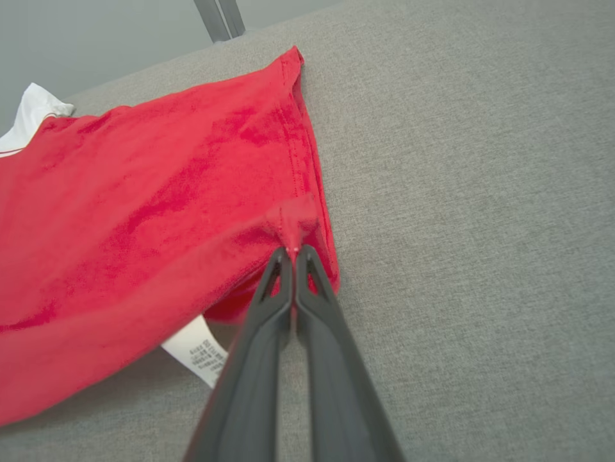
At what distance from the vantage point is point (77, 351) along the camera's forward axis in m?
0.17

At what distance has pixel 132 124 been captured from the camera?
0.29 meters

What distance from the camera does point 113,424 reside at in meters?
0.18

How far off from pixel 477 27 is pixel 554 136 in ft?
0.47

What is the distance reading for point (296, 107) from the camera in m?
0.25

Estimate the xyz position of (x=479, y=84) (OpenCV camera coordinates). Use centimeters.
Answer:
(13.3, -11.4, 25.4)

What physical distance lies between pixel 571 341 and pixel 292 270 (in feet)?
0.53

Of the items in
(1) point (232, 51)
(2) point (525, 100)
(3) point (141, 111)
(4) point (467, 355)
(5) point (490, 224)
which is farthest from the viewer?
(1) point (232, 51)

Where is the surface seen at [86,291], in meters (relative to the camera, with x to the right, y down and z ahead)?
(-0.156, 0.043, 0.210)

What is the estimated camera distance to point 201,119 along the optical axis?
270 millimetres

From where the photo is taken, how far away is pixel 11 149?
0.32m

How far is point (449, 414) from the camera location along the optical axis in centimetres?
16.2

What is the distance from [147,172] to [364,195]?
17.5cm

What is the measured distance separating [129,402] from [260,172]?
0.567 ft

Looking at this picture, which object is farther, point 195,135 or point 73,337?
point 195,135

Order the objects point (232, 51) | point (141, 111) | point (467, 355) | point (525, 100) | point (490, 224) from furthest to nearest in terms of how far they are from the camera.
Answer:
point (232, 51), point (141, 111), point (525, 100), point (490, 224), point (467, 355)

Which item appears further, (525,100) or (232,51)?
(232,51)

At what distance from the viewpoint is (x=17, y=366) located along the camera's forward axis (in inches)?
7.17

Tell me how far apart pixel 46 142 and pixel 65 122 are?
0.03 meters

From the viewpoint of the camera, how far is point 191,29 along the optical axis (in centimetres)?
61.0

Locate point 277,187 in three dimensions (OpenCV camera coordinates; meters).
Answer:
(-0.021, -0.031, 0.224)

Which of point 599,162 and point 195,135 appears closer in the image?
point 599,162

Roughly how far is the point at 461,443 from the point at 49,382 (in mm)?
229
